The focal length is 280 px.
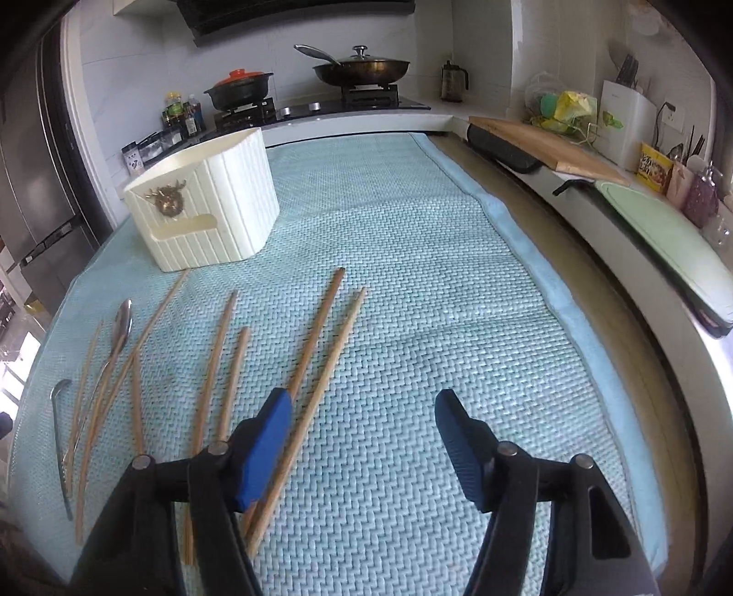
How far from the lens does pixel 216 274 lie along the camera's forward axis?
27.9 centimetres

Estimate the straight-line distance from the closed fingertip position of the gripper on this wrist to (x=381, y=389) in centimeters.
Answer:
5.8

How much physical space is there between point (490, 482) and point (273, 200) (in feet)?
1.19

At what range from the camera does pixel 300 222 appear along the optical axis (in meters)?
0.33

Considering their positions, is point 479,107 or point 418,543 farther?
point 479,107

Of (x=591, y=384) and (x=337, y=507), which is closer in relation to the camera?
(x=337, y=507)

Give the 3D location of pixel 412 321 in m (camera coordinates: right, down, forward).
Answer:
(0.040, 0.004, 0.223)

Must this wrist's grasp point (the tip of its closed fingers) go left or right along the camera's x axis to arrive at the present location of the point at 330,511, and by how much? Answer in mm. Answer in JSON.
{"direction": "left", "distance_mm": 19}

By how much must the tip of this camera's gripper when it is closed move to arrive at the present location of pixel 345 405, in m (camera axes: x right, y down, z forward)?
(-0.012, 0.022, 0.050)

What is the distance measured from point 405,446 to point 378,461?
0.062 feet

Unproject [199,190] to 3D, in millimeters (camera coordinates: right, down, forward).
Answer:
(-157, -121, 218)

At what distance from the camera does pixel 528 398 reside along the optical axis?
168mm

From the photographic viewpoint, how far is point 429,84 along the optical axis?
892 mm

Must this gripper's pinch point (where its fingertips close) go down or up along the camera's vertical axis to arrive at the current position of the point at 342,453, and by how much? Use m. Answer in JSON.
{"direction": "down", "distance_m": 0.047}

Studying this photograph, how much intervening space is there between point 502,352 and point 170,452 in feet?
0.85

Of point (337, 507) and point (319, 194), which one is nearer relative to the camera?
point (337, 507)

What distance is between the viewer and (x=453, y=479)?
0.461 feet

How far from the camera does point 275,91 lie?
870 mm

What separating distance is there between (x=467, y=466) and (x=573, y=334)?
0.20 meters

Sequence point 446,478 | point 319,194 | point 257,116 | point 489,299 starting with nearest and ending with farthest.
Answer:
point 446,478 < point 489,299 < point 319,194 < point 257,116

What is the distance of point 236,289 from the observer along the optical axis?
0.846 ft

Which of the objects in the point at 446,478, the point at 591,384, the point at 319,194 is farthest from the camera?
the point at 319,194

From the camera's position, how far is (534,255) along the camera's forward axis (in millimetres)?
268

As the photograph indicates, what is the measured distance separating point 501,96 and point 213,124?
3.836 ft

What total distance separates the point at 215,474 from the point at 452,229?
32.0 centimetres

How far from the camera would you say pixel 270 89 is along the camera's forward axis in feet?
2.82

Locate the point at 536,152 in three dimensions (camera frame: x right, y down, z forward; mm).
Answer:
(267, -252, 315)
